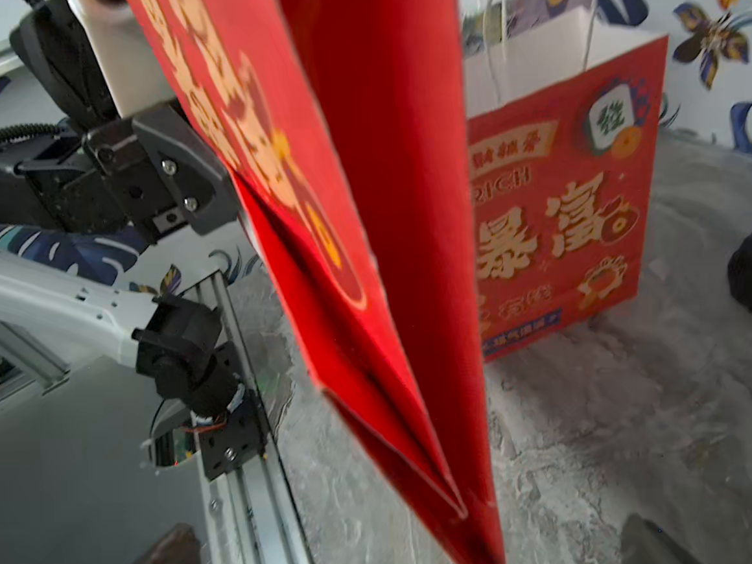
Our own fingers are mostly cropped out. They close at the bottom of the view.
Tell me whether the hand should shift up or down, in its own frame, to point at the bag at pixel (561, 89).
The gripper should go up.
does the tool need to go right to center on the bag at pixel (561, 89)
Yes.
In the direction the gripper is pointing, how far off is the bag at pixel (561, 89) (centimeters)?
Still 29.3 cm.
